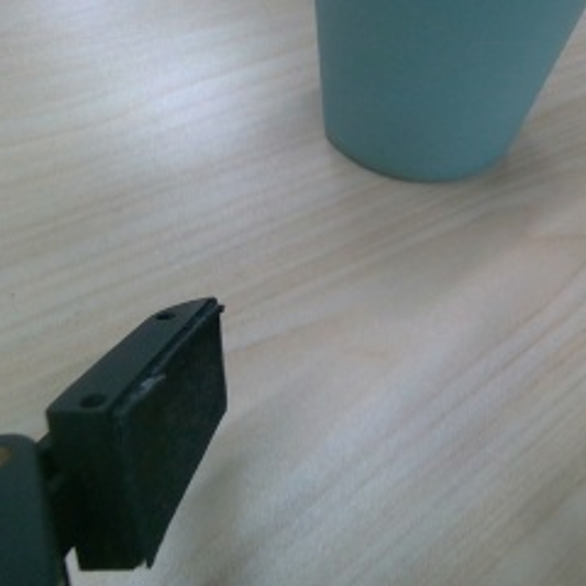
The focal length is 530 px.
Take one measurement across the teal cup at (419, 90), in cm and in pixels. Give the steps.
True size ≈ 6.5 cm
Endpoints: (323, 90), (538, 90)
Size in the image = 538 - 323 = 215 px
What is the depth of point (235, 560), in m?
0.108
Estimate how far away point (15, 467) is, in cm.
6.0
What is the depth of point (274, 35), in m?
0.215
